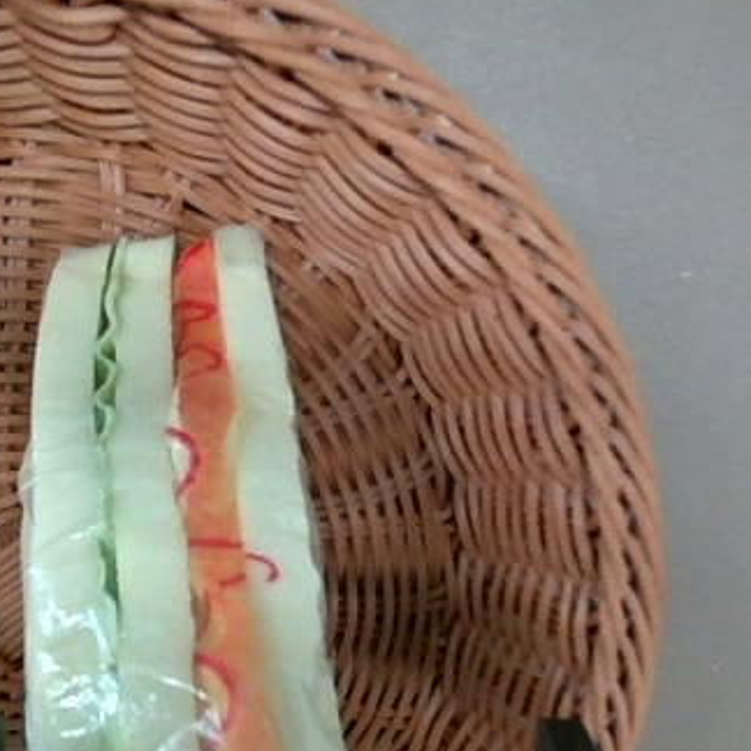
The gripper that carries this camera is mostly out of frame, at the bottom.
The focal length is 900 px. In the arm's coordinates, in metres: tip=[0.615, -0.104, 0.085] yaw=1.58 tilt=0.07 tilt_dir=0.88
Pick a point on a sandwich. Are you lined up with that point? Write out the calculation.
Sandwich: at (188, 620)
Spot straight below the gripper: (278, 733)
Offset right in the picture: about -0.014 m
Offset up in the picture: about 0.027 m
Picture right, in the arm's axes = (cos(yaw), sin(yaw)) = (cos(1.58), sin(1.58)) = (-0.009, 1.000)
Picture up, in the arm's axes = (-sin(yaw), cos(yaw)) = (-1.000, -0.009)
Move = offset right * picture right + offset up * picture up = -0.014 * (-0.009, 1.000) + 0.027 * (-1.000, -0.009) = (-0.027, -0.014) m
Goal = tip + move = (0.615, -0.104) + (-0.027, -0.014) = (0.588, -0.118) m
Distance to move = sqrt((-0.027)^2 + (-0.014)^2) = 0.030 m
Lined up (within 0.02 m)? 0.030 >= 0.02, so no
